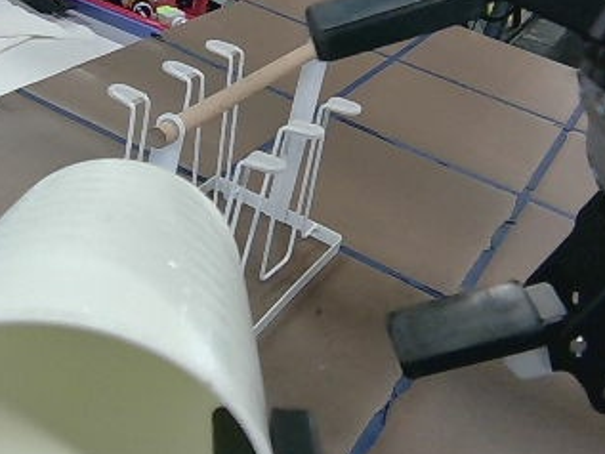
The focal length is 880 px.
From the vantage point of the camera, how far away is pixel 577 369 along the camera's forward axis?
0.770ft

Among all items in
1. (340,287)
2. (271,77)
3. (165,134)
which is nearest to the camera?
(165,134)

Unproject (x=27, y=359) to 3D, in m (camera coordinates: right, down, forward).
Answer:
(-0.057, 0.028, 0.184)

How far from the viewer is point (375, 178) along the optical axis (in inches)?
35.75

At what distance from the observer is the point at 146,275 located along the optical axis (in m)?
0.15

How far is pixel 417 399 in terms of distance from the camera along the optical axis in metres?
0.65

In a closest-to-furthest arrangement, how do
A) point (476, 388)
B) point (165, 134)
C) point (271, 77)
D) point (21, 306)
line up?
point (21, 306), point (165, 134), point (271, 77), point (476, 388)

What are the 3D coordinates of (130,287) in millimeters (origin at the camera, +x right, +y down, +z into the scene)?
(-28, 10, 142)

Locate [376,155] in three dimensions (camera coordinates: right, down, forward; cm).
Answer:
(7.9, -7.7, 95.4)

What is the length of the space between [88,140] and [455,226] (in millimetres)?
359

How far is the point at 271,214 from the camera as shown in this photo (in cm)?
79.4

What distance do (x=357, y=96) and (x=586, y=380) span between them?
2.801 ft

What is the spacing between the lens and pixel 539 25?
18.4 cm

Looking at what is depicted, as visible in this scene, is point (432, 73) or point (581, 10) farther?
point (432, 73)

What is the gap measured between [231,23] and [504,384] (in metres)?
0.66

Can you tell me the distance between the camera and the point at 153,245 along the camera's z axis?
16.2 centimetres

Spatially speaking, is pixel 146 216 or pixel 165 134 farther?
pixel 165 134

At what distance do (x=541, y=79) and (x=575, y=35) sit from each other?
3.706ft

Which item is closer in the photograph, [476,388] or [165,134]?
[165,134]

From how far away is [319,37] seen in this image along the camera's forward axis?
183mm

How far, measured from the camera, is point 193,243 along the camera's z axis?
0.576 feet

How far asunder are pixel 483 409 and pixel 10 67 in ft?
2.36
